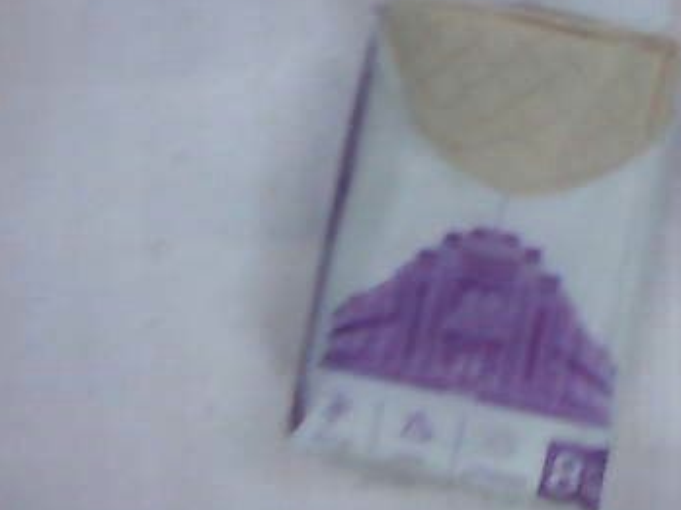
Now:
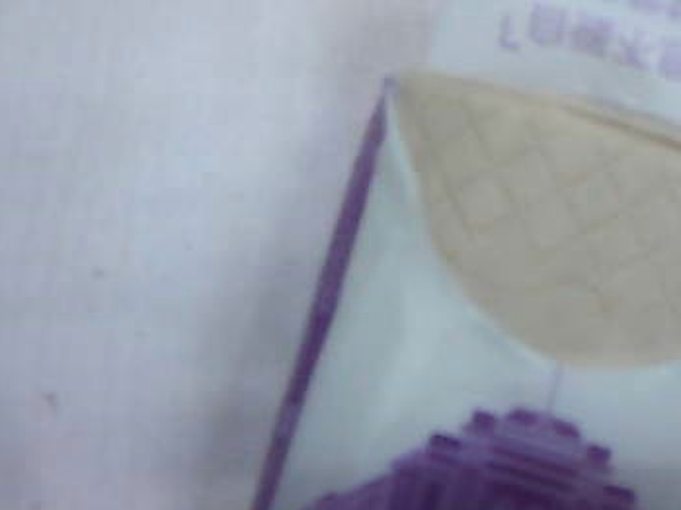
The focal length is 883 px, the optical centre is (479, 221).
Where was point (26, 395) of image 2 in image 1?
[144, 246]
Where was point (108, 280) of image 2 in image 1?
[191, 163]
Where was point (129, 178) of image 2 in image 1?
[198, 89]
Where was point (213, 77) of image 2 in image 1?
[250, 9]
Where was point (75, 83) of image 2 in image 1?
[153, 23]
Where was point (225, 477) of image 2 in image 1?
[284, 295]
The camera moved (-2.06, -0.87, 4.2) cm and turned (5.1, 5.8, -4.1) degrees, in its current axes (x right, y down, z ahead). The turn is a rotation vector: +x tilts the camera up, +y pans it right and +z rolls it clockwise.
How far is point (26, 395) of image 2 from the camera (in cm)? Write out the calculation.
Match in image 1: (144, 246)
Lens distortion: small
Corrected for the turn = (144, 246) rotated by (-5.1, -5.8, 4.1) degrees = (31, 299)
Disparity in y = 299 - 395 = -96 px
Pixels from centre = 299 - 221 = 78 px
Depth = (focal length * move down - pixels from centre * move ahead) / disparity = (883 * (-0.87) - 78 * 4.2) / (-96) = (-768.21 - 327.6) / (-96) = -1095.81 / (-96) = 11.4 cm
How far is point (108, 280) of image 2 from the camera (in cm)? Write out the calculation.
Match in image 1: (191, 163)
Lens distortion: small
Corrected for the turn = (191, 163) rotated by (-5.1, -5.8, 4.1) degrees = (92, 216)
Disparity in y = 216 - 280 = -64 px
Pixels from centre = 216 - 221 = -5 px
Depth = (focal length * move down - pixels from centre * move ahead) / disparity = (883 * (-0.87) - (-5) * 4.2) / (-64) = (-768.21 - (-21)) / (-64) = -747.21 / (-64) = 11.7 cm
